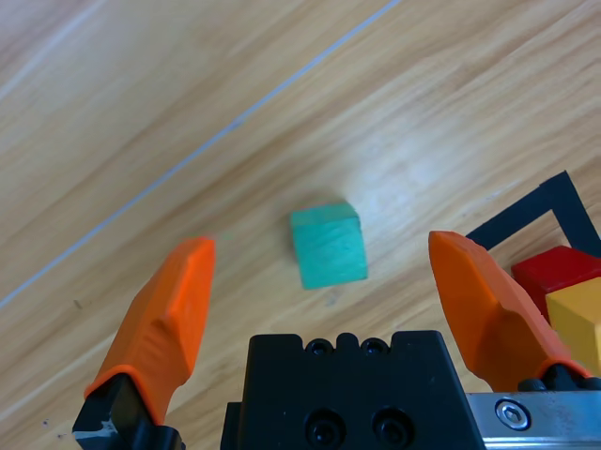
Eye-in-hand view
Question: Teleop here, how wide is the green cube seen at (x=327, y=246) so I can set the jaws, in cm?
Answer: around 4.0 cm

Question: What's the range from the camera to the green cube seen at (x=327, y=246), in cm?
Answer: around 21.6 cm

